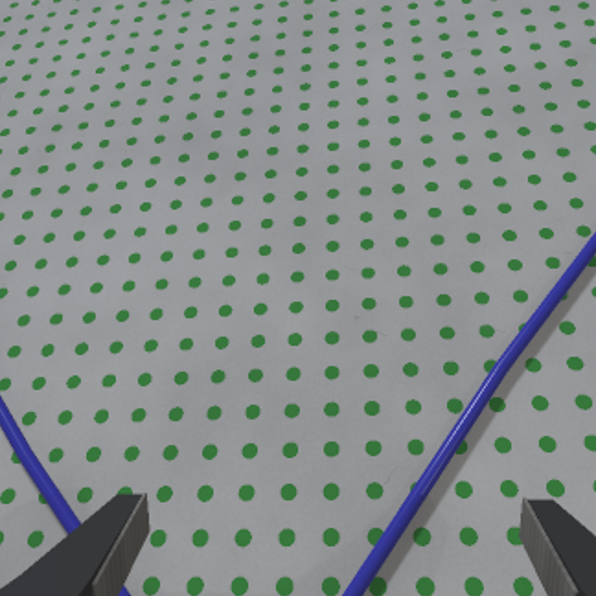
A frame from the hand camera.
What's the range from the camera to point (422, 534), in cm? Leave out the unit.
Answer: 14.3
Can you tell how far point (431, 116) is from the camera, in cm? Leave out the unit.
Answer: 21.5
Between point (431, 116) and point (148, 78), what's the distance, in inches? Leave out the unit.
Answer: 4.6
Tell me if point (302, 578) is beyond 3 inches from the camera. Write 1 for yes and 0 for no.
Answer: 1
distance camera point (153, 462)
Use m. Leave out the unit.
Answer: 0.164
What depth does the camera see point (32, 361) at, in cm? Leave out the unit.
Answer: 18.7
